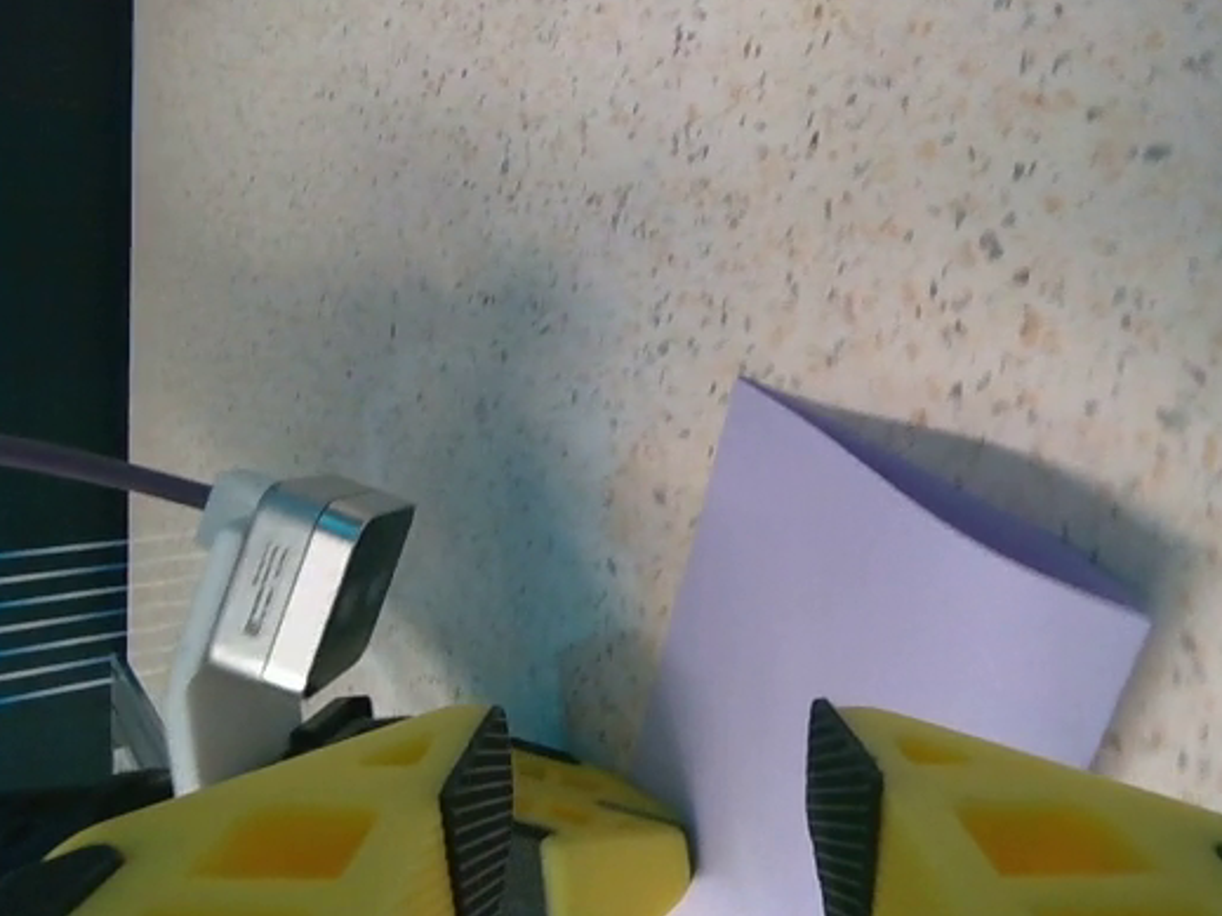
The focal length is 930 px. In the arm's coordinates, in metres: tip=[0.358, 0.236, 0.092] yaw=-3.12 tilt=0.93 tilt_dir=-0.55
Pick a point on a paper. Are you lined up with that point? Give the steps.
Paper: at (848, 585)
Spot straight below the gripper: (1042, 615)
Error right in the image ≈ -0.037 m
Error up in the image ≈ 0.000 m
Image right, in the arm's axes = (cos(yaw), sin(yaw)) = (cos(-3.12), sin(-3.12)) = (-1.000, -0.022)
Image up, in the arm's axes = (-sin(yaw), cos(yaw)) = (0.022, -1.000)
Move = error right · image right + error up · image up = -0.037 · (-1.000, -0.022) + 0.000 · (0.022, -1.000) = (0.037, 0.001) m
Target = tip + move = (0.358, 0.236) + (0.037, 0.001) = (0.395, 0.237) m
Length of the move = √(0.037² + 0.001²) = 0.037 m
Lined up (within 0.02 m)? 0.037 ≥ 0.02, so no
